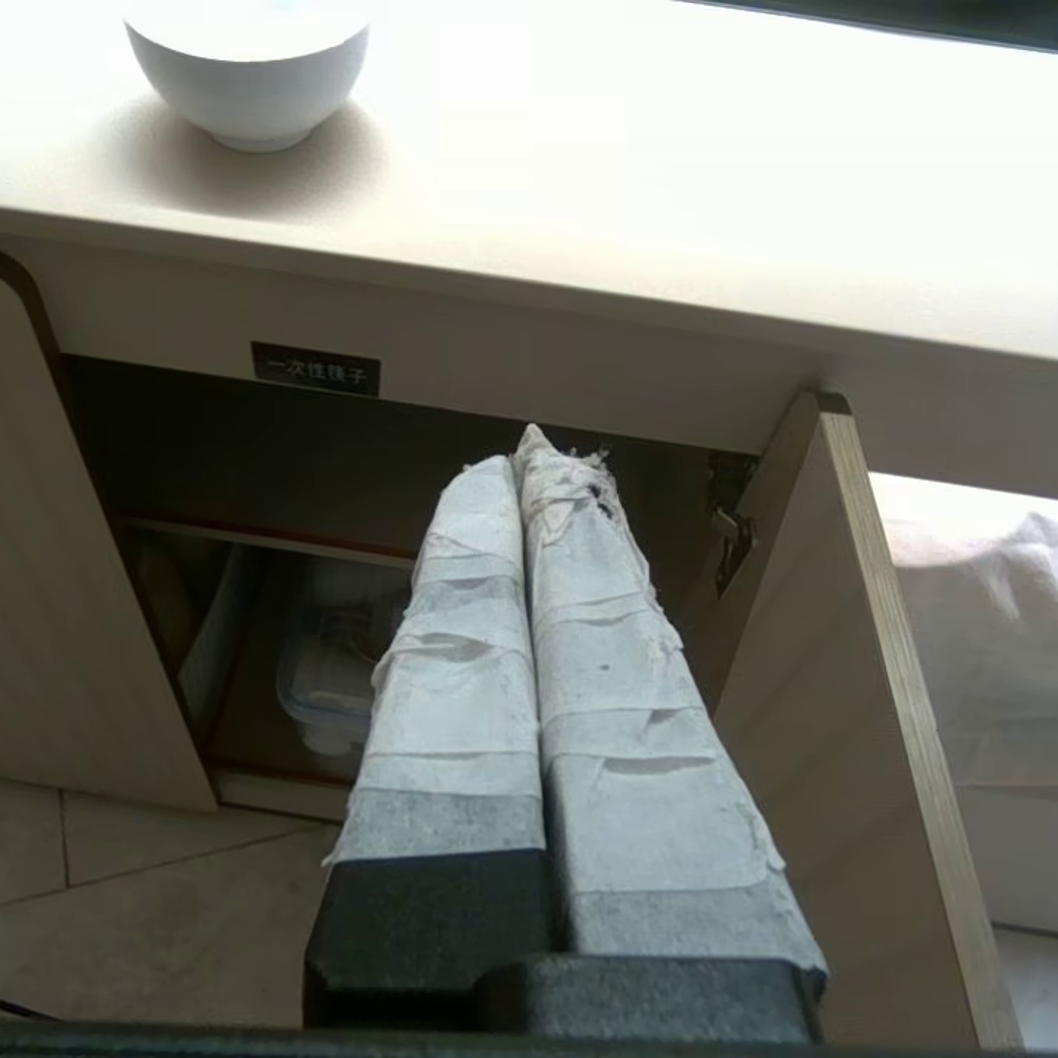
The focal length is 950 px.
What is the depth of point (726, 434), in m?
0.489
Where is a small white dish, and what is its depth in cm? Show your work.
Location: (249, 68)
Edge pixels: (146, 76), (359, 76)
Size in pixels = 359 - 146 = 213 px
Physical size ≈ 9.1 cm
Depth = focal length · physical size / size in pixels = 950 · 9.1 / 213 = 40.6 cm
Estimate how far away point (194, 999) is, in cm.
107.8
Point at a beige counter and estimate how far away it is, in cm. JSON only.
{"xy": [614, 178], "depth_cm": 45.5}
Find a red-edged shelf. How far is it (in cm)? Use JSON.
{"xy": [260, 540], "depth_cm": 84.2}
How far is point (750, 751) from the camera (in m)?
0.490
